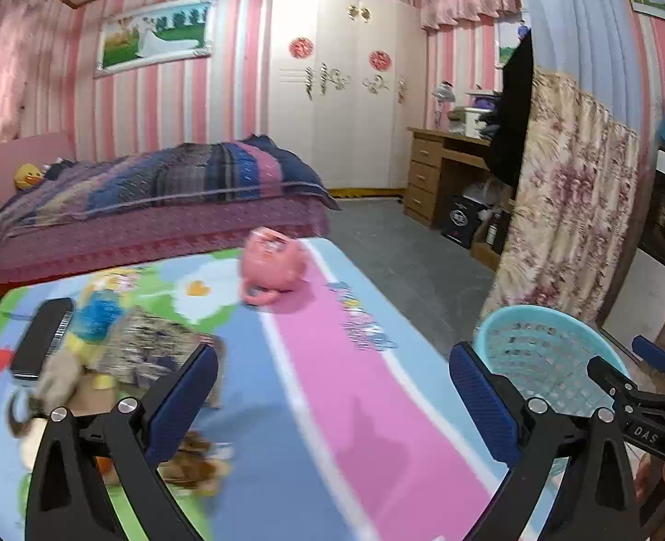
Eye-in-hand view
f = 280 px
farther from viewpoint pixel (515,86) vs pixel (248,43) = pixel (248,43)
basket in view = yes
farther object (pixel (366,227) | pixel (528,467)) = pixel (366,227)
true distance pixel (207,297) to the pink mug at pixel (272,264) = 10.5 centimetres
